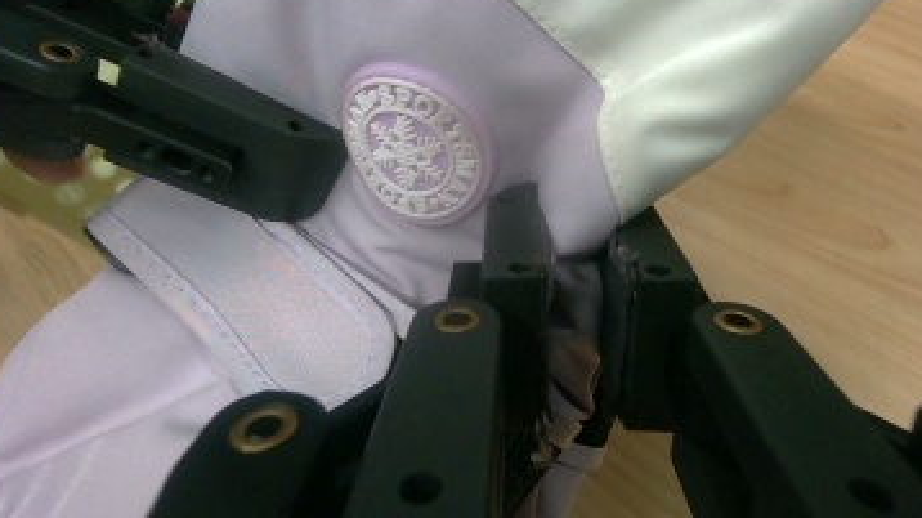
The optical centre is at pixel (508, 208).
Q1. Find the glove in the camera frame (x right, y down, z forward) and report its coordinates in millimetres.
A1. [6, -22, 76]

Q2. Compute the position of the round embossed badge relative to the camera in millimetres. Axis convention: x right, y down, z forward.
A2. [-14, -11, 85]

